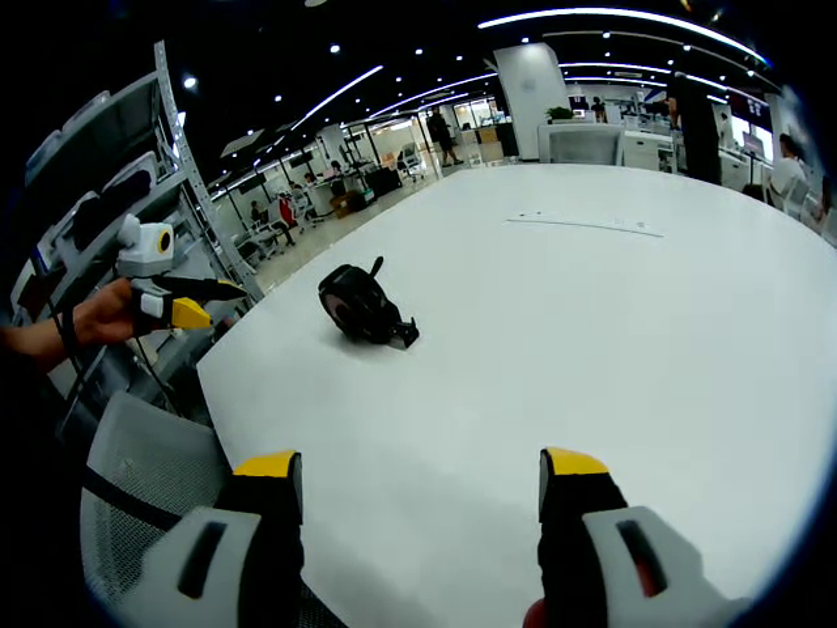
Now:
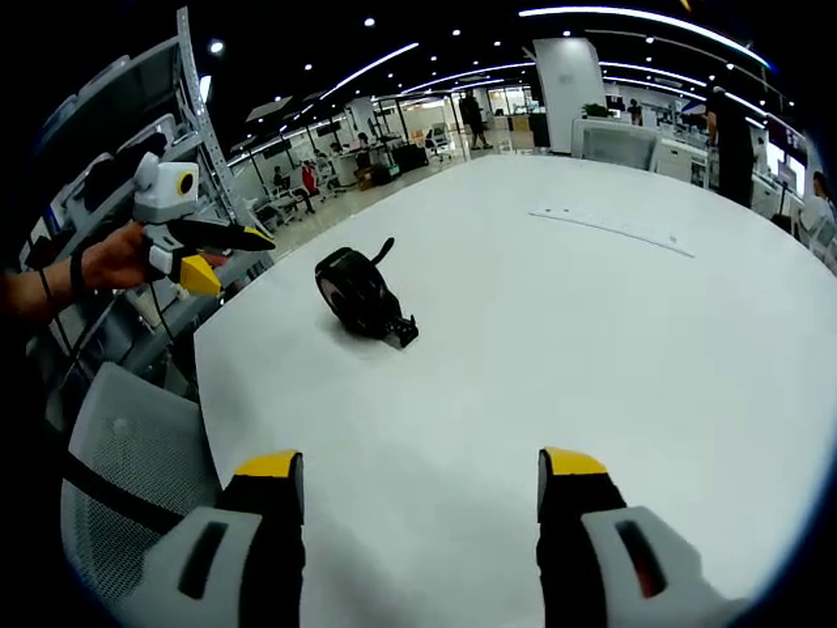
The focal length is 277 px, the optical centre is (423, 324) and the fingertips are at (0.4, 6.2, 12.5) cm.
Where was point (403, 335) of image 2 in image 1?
[406, 337]
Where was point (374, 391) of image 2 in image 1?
[378, 397]
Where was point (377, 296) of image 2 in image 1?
[379, 305]
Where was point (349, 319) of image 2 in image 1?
[354, 330]
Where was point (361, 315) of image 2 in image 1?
[365, 325]
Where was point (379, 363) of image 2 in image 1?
[383, 368]
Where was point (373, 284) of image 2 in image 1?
[375, 294]
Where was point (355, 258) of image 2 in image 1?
[355, 273]
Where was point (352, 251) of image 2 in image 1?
[352, 267]
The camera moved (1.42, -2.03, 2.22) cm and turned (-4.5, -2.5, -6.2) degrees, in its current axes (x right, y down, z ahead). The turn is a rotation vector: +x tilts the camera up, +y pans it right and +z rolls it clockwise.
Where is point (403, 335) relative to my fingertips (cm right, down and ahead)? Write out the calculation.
Same point in image 1: (406, 337)
Lens distortion: small
Without the rotation = (406, 337) rotated by (4.5, 2.5, 6.2) degrees = (418, 314)
Disparity in y = 314 - 335 = -21 px
Pixels from centre = 314 - 324 = -10 px
Depth = (focal length * move down - pixels from centre * move ahead) / disparity = (277 * (-2.03) - (-10) * 2.22) / (-21) = (-562.31 - (-22.2)) / (-21) = -540.11 / (-21) = 25.7 cm
Right of the camera = (x - centre x) * depth / focal length = (403 - 423) * 25.7 / 277 = -1.9 cm
Down from the camera = (y - centre y) * depth / focal length = (335 - 324) * 25.7 / 277 = 1.0 cm
Offset = (right, down, depth) - fingertips = (-1.9, 1.0, 25.7) - (0.4, 6.2, 12.5) = (-2.3, -5.2, 13.2) cm
Between the fingers? no
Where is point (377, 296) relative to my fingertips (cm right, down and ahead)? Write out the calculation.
Same point in image 1: (379, 305)
Lens distortion: small
Without the rotation = (379, 305) rotated by (4.5, 2.5, 6.2) degrees = (394, 279)
Disparity in x = 394 - 377 = 17 px
Pixels from centre = 394 - 423 = -29 px
Depth = (focal length * move right - pixels from centre * move ahead) / disparity = (277 * 1.42 - (-29) * 2.22) / 17 = (393.34 - (-64.38)) / 17 = 457.72 / 17 = 26.9 cm
Right of the camera = (x - centre x) * depth / focal length = (377 - 423) * 26.9 / 277 = -4.5 cm
Down from the camera = (y - centre y) * depth / focal length = (296 - 324) * 26.9 / 277 = -2.7 cm
Offset = (right, down, depth) - fingertips = (-4.5, -2.7, 26.9) - (0.4, 6.2, 12.5) = (-4.9, -8.9, 14.4) cm
Between the fingers? no
